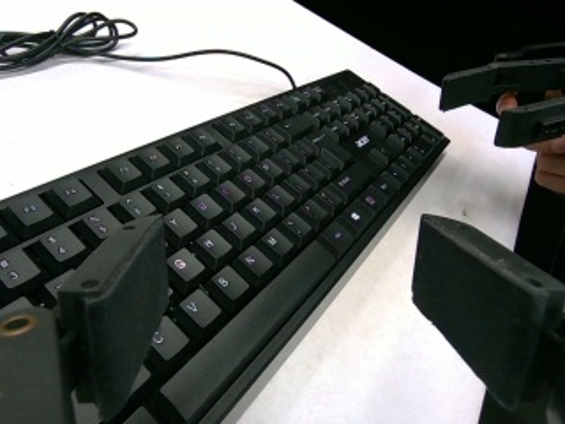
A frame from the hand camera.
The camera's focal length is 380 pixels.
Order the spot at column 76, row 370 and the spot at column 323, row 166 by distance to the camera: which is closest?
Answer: spot at column 76, row 370
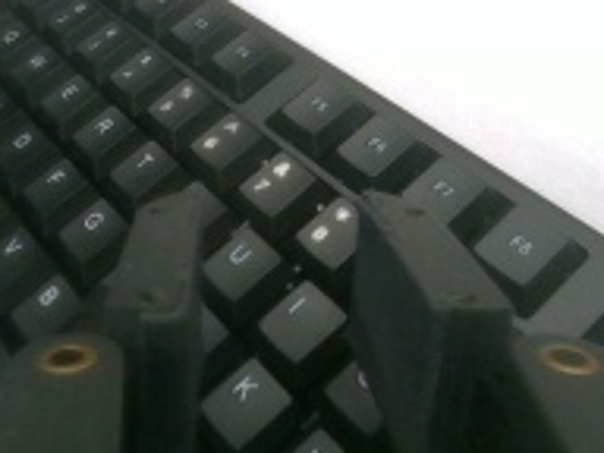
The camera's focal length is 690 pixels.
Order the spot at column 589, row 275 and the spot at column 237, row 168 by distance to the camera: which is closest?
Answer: spot at column 589, row 275
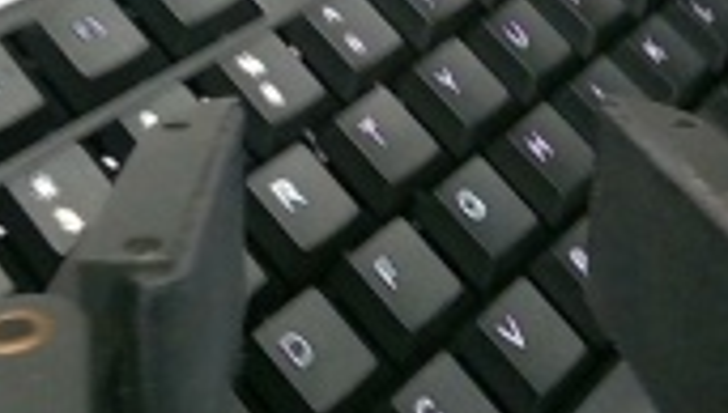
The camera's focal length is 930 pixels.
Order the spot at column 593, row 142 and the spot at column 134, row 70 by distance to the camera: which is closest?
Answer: spot at column 134, row 70
